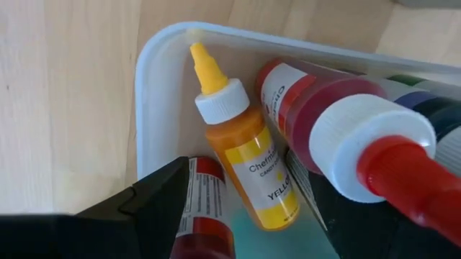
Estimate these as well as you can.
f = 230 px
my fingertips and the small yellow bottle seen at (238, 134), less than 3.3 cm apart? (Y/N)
Y
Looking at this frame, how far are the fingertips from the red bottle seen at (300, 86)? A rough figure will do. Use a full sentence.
The distance from the fingertips to the red bottle seen at (300, 86) is 0.04 m.
